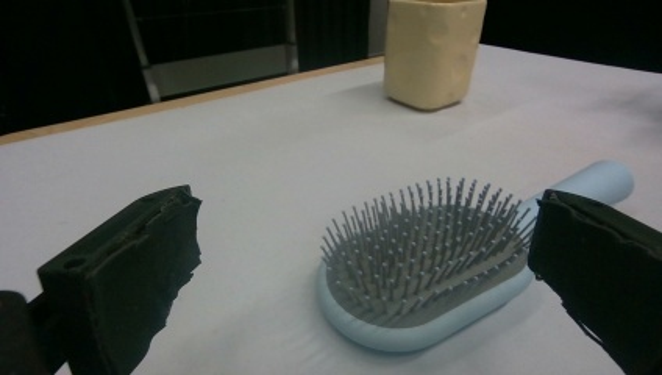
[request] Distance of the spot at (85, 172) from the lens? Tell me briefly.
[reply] Depth: 0.287 meters.
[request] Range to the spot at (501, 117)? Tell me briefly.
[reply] Looks like 0.376 meters.
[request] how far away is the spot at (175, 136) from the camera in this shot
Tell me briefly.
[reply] The camera is 0.346 meters from the spot at (175, 136).
